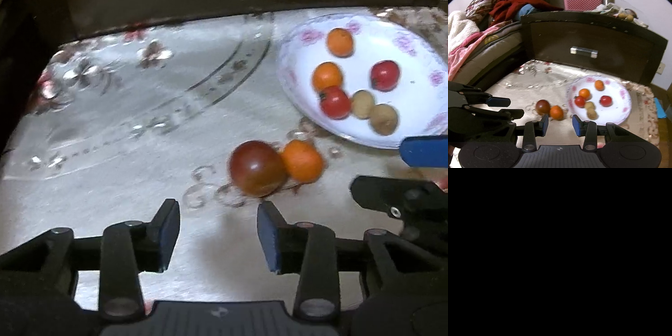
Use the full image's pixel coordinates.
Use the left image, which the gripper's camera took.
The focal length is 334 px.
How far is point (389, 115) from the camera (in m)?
0.255
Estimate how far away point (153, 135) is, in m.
0.295
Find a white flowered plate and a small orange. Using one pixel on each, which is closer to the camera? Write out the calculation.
White flowered plate: at (426, 69), depth ≈ 29.8 cm
Small orange: at (301, 161), depth ≈ 24.2 cm
Comparison: 24.2 < 29.8
Closer: small orange
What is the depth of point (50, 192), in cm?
25.5
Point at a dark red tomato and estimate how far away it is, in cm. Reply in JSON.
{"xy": [257, 168], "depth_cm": 23.3}
